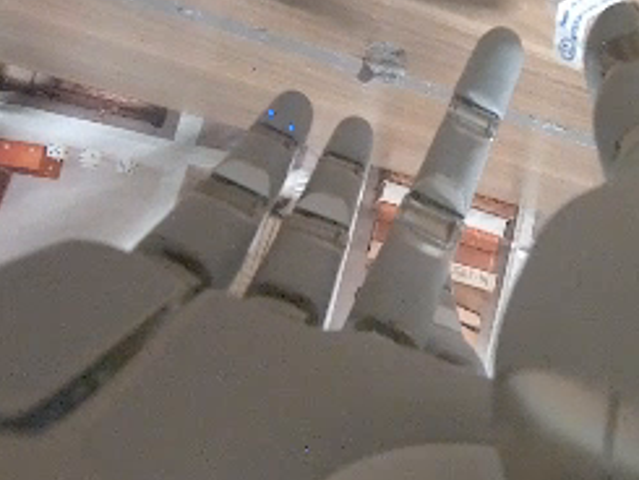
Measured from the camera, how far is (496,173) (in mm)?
410

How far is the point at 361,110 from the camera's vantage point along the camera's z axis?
1.100 ft

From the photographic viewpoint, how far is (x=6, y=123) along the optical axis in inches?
20.62

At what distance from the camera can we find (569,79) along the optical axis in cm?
19.6

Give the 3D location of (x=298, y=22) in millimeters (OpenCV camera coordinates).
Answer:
(-6, -77, 223)

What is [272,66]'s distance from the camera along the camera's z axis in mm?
292

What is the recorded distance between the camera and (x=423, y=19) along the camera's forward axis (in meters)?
0.186

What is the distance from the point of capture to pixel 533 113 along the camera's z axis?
24.9 cm

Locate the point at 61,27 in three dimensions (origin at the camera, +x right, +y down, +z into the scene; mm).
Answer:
(-130, -105, 336)

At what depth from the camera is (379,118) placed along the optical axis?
0.343m

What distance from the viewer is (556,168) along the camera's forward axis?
34.1cm
